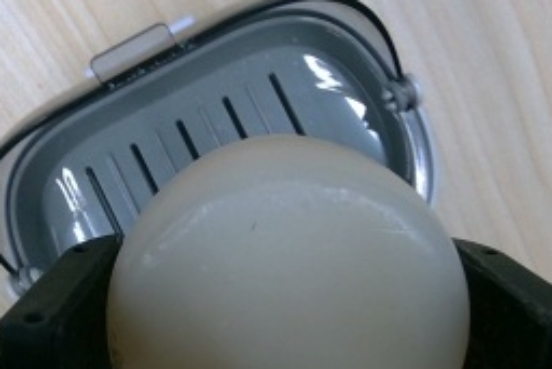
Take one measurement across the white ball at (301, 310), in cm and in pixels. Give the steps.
Actual size: about 6.3 cm
Edges: (108, 310), (466, 310)
Apparent size = 466 - 108 = 358 px
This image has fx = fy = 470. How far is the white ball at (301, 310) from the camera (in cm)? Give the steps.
Depth = focal length * actual size / apparent size = 470 * 6.3 / 358 = 8.3 cm
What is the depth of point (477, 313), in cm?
8.5
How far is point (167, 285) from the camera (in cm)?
7.7
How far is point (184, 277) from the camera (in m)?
0.076
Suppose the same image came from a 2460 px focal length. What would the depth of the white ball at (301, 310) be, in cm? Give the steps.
Depth = focal length * actual size / apparent size = 2460 * 6.3 / 358 = 43.3 cm
